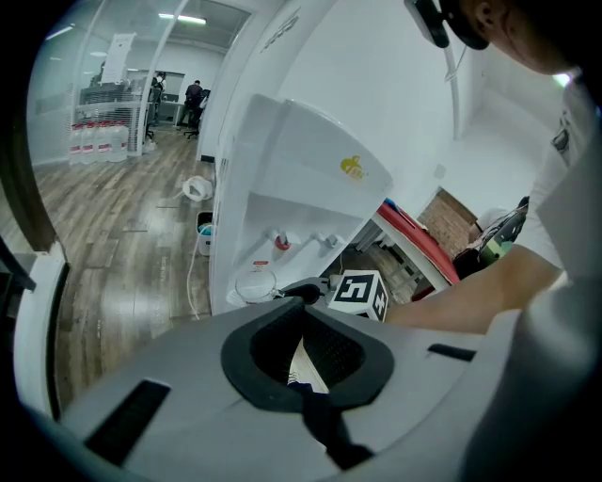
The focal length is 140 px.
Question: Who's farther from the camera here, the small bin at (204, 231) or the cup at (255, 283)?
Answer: Comparing the small bin at (204, 231) with the cup at (255, 283), the object at greater depth is the small bin.

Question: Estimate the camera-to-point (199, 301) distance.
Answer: Point (199, 301) lies at roughly 610 mm from the camera.

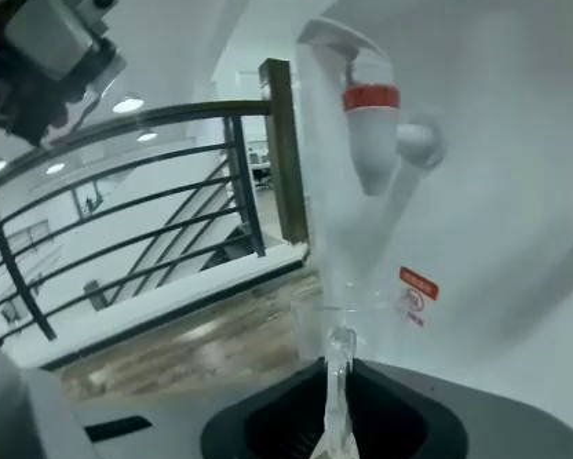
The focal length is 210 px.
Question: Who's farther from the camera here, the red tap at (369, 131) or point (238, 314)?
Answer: Comparing the red tap at (369, 131) with point (238, 314), the object at greater depth is point (238, 314).

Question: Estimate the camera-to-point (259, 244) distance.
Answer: Point (259, 244) lies at roughly 1341 mm from the camera.

